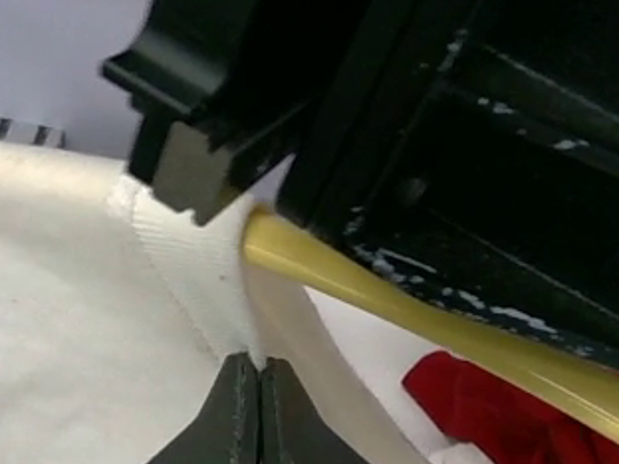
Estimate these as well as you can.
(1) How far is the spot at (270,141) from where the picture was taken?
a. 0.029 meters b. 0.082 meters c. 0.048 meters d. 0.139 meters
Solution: b. 0.082 meters
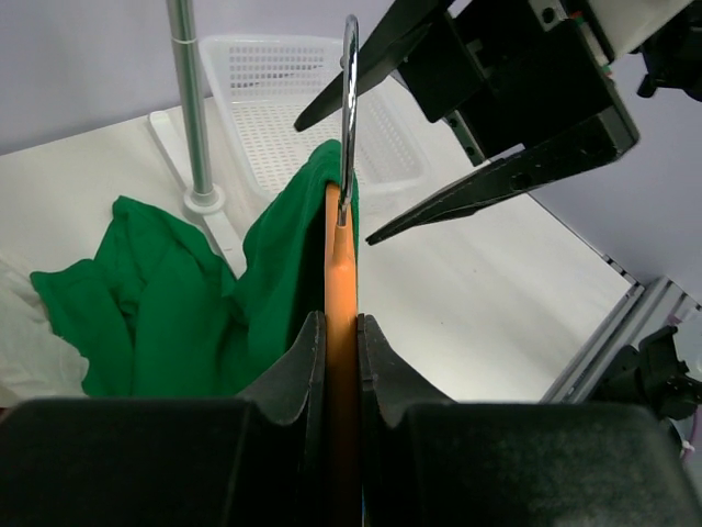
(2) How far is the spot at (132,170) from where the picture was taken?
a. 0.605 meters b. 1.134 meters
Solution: a. 0.605 meters
